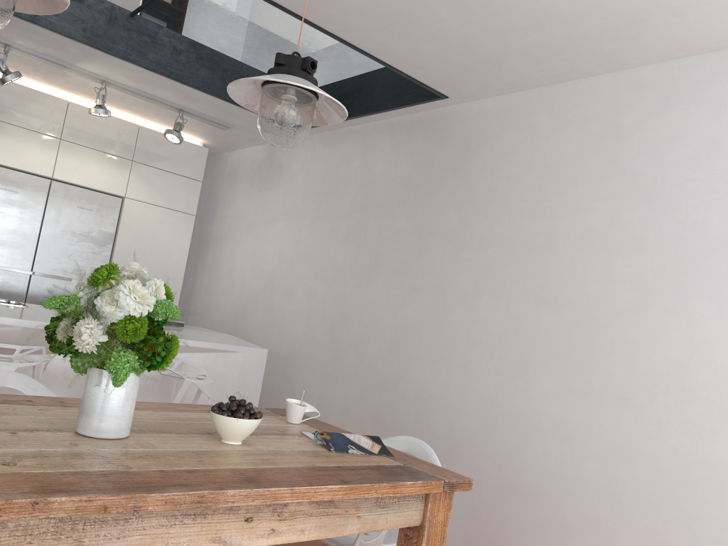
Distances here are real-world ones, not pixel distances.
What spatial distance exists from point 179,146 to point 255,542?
4.60 metres

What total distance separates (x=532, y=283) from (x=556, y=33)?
1.16 metres

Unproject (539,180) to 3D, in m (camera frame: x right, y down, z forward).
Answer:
(0.90, -0.47, 3.21)

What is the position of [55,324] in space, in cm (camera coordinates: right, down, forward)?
(-70, 12, 144)

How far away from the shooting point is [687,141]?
2.68 metres

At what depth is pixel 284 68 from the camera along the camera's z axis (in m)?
1.86

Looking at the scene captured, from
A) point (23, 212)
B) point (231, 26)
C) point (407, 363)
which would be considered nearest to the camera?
point (407, 363)

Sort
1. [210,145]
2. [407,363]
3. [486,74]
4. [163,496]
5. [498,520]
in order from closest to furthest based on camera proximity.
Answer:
[163,496], [498,520], [486,74], [407,363], [210,145]

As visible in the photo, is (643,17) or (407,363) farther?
(407,363)

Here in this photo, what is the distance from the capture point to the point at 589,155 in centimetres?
303

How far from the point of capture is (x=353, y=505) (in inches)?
62.9

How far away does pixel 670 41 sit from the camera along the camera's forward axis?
2648 millimetres

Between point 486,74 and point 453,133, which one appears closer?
point 486,74

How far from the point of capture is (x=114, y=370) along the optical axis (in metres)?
1.51

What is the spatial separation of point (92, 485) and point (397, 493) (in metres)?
0.76

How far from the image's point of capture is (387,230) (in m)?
4.02

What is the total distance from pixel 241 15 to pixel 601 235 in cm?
243

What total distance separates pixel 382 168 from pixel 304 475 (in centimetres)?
290

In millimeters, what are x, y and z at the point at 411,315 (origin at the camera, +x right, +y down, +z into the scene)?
(279, 250, 3723)

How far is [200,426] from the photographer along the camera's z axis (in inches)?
74.9

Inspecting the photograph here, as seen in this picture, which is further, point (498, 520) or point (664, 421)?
point (498, 520)

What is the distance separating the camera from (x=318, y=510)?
1.53 metres

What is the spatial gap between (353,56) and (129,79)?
5.15 feet
